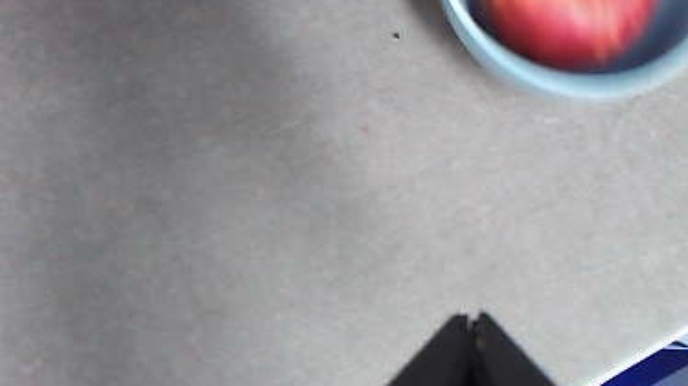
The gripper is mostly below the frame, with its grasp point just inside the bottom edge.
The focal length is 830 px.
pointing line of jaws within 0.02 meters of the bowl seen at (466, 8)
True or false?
true
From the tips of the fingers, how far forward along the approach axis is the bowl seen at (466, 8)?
Estimated 0.277 meters.
